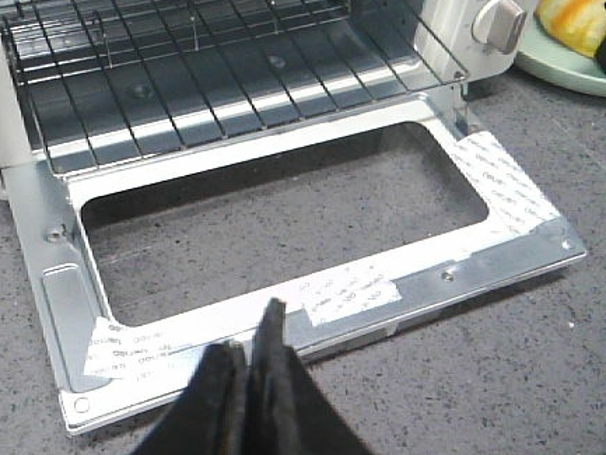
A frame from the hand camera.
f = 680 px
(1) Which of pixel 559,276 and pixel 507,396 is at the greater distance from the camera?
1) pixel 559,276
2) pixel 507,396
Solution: 1) pixel 559,276
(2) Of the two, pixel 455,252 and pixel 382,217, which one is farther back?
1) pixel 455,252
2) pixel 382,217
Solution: 2) pixel 382,217
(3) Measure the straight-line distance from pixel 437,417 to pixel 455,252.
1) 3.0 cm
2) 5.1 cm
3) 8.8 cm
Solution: 3) 8.8 cm
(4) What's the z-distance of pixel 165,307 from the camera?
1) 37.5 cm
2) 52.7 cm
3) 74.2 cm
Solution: 1) 37.5 cm
